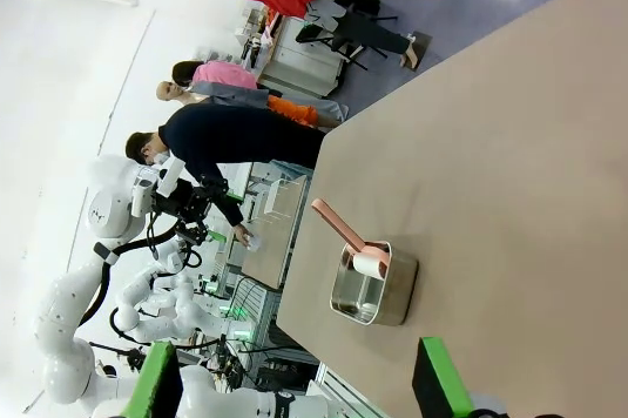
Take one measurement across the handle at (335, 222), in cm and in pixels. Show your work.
Physical size ≈ 10.7 cm
Edge pixels: (314, 200), (361, 248)
Apparent size = √((361 - 314)² + (248 - 200)²) = 67 px
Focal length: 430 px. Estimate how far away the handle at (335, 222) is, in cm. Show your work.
Depth = focal length · physical size / apparent size = 430 · 10.7 / 67 = 68.7 cm
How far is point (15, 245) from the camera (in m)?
3.438
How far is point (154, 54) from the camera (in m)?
3.816
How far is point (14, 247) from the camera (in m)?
3.435
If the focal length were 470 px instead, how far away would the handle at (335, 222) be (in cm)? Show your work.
Depth = focal length · physical size / apparent size = 470 · 10.7 / 67 = 75.1 cm
